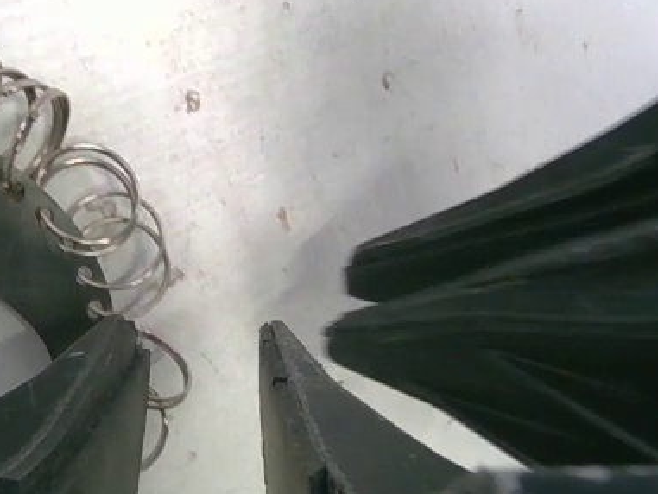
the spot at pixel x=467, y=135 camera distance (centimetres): 27.3
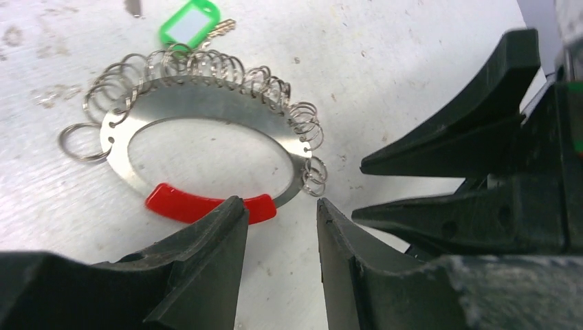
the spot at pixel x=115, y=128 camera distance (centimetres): 16.4
